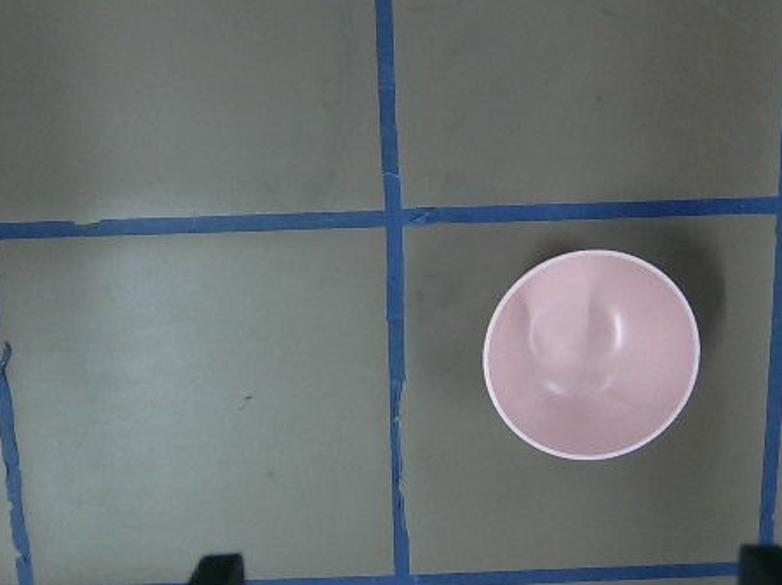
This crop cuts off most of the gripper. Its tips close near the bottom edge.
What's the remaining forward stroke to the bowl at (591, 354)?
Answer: It's 0.334 m.
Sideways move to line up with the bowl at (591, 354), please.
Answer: From here, 0.085 m to the right.
